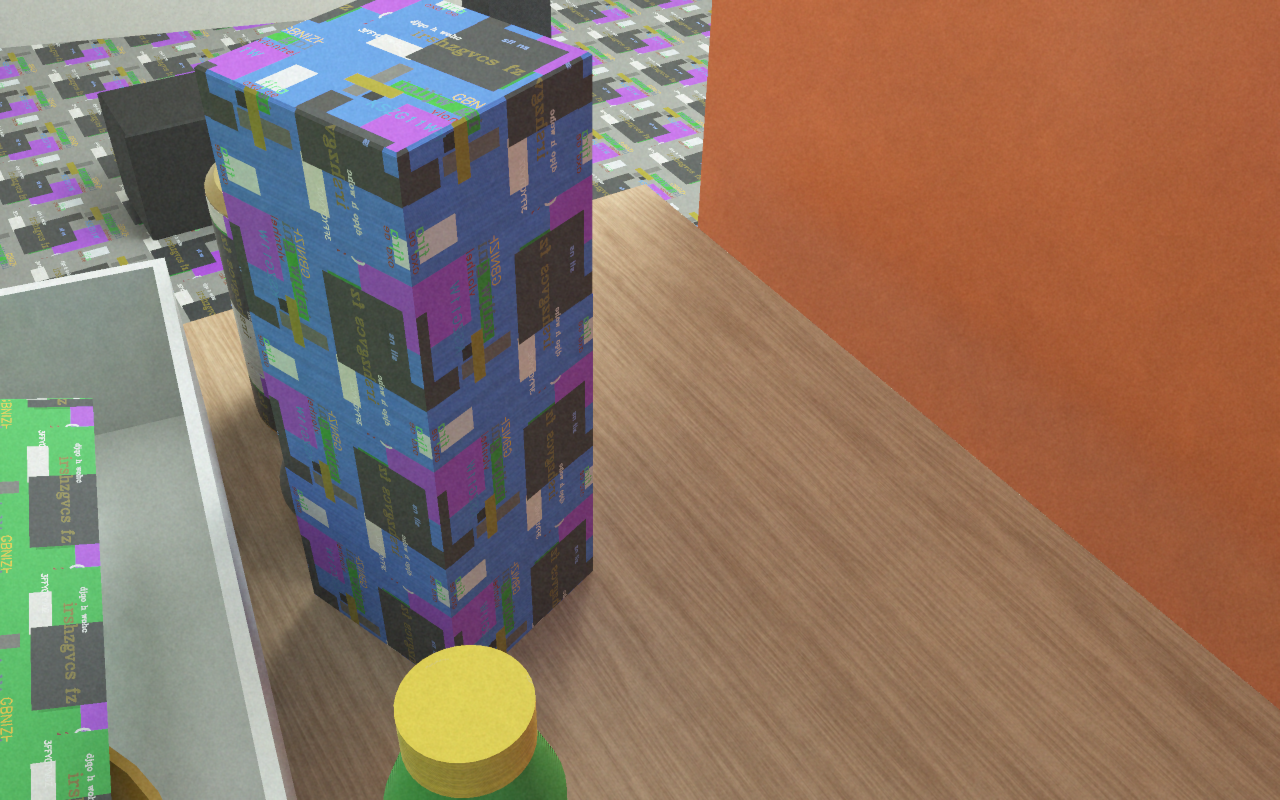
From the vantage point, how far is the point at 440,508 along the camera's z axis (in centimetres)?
34.1

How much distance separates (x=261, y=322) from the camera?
347 mm

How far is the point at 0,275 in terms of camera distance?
2121 millimetres

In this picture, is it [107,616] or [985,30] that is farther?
[985,30]

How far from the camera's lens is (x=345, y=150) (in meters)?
0.278

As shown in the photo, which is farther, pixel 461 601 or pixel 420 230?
pixel 461 601

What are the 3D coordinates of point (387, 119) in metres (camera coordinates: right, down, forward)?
(-0.058, -0.065, 0.280)

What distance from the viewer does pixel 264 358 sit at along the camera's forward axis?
357 millimetres

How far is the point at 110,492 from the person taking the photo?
46.1 cm

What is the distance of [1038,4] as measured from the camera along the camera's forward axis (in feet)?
1.462

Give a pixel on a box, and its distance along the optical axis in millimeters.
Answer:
(421, 307), 297 millimeters

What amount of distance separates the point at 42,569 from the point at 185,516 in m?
0.105

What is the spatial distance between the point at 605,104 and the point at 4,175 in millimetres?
1228

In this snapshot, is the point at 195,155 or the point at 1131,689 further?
the point at 195,155

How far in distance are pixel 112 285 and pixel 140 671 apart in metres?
0.144

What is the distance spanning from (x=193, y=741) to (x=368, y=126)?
21.2 centimetres

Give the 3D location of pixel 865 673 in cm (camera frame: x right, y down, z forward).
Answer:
(7.6, 9.2, 40.8)

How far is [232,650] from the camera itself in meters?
0.406
